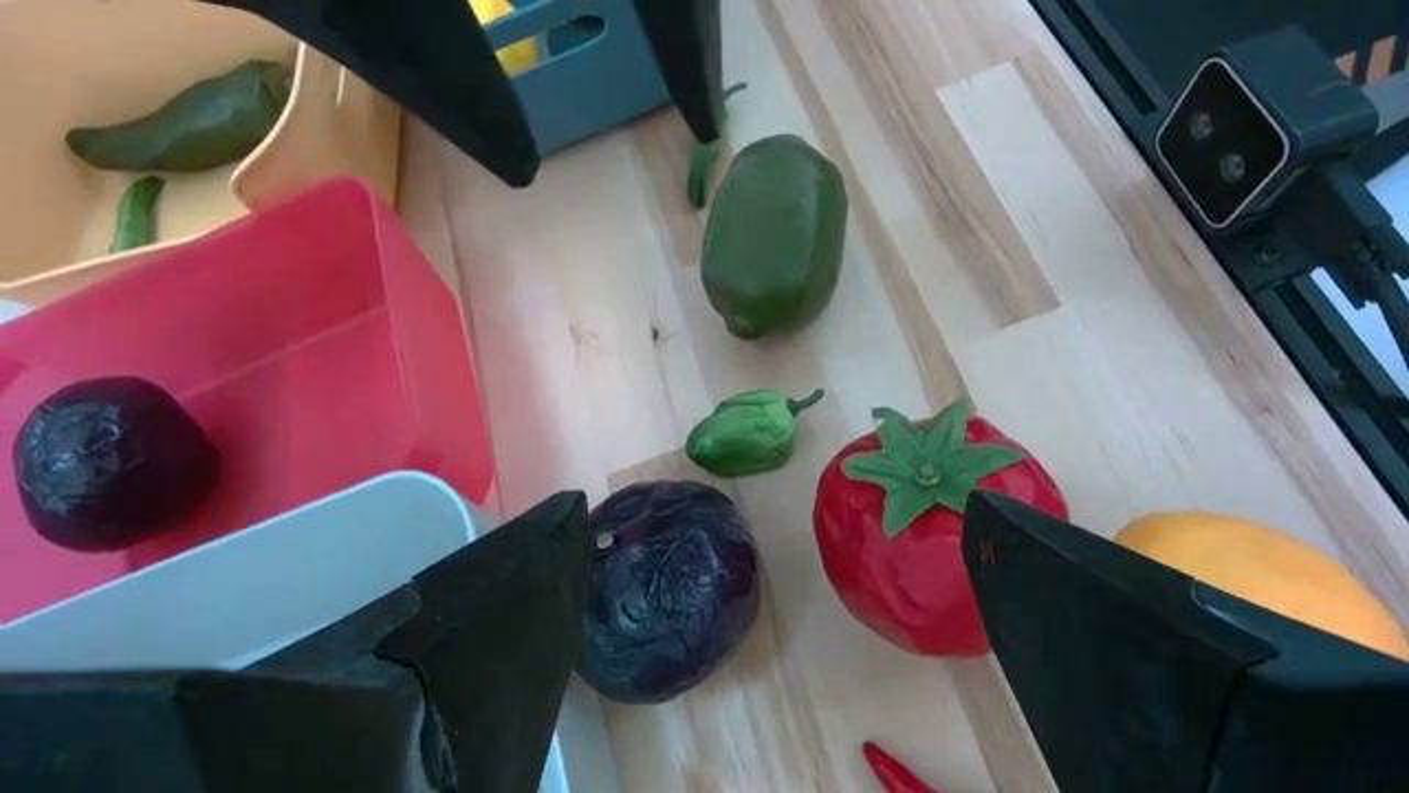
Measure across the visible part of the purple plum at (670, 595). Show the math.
True size ≈ 6.2 cm
Edge pixels: (660, 700), (683, 481)
Size in the image = sqrt((683 - 660)^2 + (700 - 481)^2) = 220 px
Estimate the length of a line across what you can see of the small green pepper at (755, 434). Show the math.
True size ≈ 2.9 cm
Edge pixels: (755, 390), (755, 474)
Size in the image = 474 - 390 = 84 px
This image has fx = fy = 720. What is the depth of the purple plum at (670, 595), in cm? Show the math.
Distance from the camera = focal length * true size / size in the image = 720 * 6.2 / 220 = 20.3 cm
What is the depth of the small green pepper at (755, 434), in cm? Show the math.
Distance from the camera = focal length * true size / size in the image = 720 * 2.9 / 84 = 24.9 cm
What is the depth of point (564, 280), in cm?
30.4
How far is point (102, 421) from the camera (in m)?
0.260
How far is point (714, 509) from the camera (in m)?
0.208
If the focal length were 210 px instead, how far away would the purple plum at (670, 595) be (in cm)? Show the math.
Distance from the camera = focal length * true size / size in the image = 210 * 6.2 / 220 = 5.9 cm
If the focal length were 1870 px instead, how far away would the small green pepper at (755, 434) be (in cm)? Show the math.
Distance from the camera = focal length * true size / size in the image = 1870 * 2.9 / 84 = 64.6 cm
